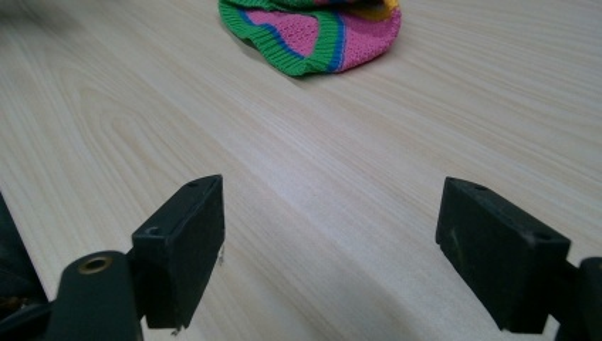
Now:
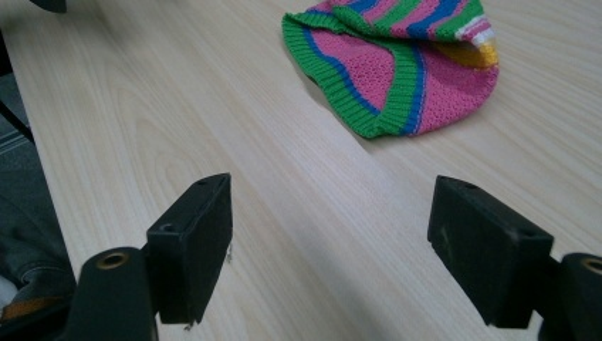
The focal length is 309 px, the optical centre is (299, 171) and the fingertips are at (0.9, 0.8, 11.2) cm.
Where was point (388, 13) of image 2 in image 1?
out of view
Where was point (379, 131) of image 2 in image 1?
[309, 67]
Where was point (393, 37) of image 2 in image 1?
[316, 5]
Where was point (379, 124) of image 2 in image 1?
[308, 61]
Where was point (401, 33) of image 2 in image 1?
[322, 1]
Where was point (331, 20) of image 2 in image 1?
[262, 0]
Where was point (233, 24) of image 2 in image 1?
[174, 13]
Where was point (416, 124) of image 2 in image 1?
[340, 60]
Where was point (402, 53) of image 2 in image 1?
[324, 16]
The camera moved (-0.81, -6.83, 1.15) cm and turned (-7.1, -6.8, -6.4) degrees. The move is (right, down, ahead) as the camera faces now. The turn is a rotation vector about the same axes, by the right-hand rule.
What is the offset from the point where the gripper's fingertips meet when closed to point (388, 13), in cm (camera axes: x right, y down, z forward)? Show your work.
Same point in image 1: out of view, so can't triangulate
Depth ≈ 22.7 cm
Right of the camera = (x - centre x) * depth / focal length = (388 - 299) * 22.7 / 309 = 6.5 cm
Down from the camera = (y - centre y) * depth / focal length = (13 - 171) * 22.7 / 309 = -11.6 cm
From the fingertips = (right, down, depth) - fingertips = (6.5, -11.6, 22.7) - (0.9, 0.8, 11.2) = (5.6, -12.4, 11.5) cm
Between the fingers? no
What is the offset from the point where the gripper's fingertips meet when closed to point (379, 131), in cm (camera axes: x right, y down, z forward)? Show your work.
Same point in image 1: (309, 67)
Lens distortion: small
Without the rotation = (309, 67) rotated by (7.1, 6.8, 6.4) degrees = (362, 25)
Disparity in y = 25 - 131 = -106 px
Pixels from centre = 25 - 171 = -146 px
Depth = (focal length * move down - pixels from centre * move ahead) / disparity = (309 * (-6.83) - (-146) * 1.15) / (-106) = (-2110.47 - (-167.9)) / (-106) = -1942.57 / (-106) = 18.3 cm
Right of the camera = (x - centre x) * depth / focal length = (379 - 299) * 18.3 / 309 = 4.7 cm
Down from the camera = (y - centre y) * depth / focal length = (131 - 171) * 18.3 / 309 = -2.4 cm
From the fingertips = (right, down, depth) - fingertips = (4.7, -2.4, 18.3) - (0.9, 0.8, 11.2) = (3.8, -3.2, 7.1) cm
Between the fingers? no
